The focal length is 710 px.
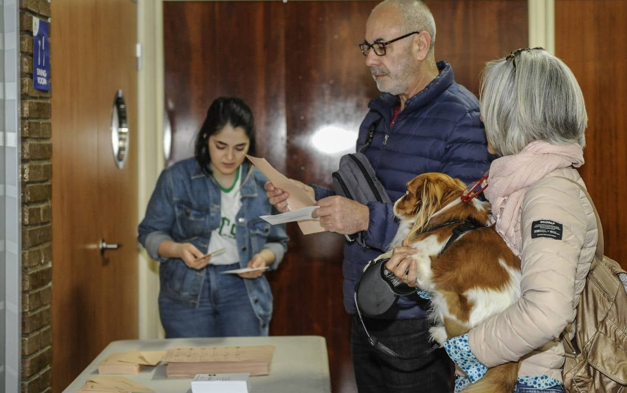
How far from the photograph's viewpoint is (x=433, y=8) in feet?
12.7

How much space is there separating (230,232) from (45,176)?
0.83m

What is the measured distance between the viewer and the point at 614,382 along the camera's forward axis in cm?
148

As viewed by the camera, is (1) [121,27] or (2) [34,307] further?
(1) [121,27]

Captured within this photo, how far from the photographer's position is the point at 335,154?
392cm

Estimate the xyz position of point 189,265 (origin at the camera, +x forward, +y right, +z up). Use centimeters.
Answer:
(285, -50, -28)

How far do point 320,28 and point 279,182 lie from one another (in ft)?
5.81

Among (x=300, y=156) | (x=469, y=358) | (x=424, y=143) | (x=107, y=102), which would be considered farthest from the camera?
(x=300, y=156)

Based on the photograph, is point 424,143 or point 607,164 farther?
point 607,164

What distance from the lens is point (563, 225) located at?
4.52ft

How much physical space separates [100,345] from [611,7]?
10.3 feet

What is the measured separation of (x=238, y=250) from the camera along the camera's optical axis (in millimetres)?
3067

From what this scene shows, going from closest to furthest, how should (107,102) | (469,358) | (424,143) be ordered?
1. (469,358)
2. (424,143)
3. (107,102)

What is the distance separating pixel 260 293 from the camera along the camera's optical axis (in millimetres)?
3062

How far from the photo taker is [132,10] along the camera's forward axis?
3730 mm

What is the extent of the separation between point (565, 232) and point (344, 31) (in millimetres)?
2697

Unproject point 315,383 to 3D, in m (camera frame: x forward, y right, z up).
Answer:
(2.04, 0.00, -0.54)

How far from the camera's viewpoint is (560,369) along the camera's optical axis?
1544 mm

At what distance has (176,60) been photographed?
153 inches

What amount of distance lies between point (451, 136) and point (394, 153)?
21 centimetres

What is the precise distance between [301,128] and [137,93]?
2.95 ft

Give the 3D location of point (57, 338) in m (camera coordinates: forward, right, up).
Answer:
(2.72, -0.98, -0.54)

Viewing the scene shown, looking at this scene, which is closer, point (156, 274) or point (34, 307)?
point (34, 307)
